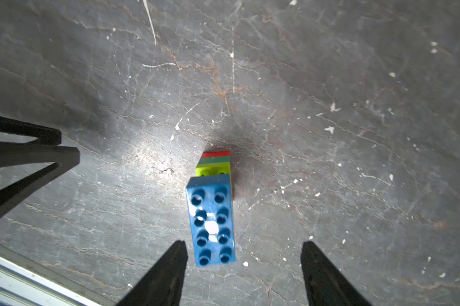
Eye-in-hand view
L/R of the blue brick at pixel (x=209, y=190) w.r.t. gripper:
left
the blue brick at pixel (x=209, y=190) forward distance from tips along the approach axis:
40 mm
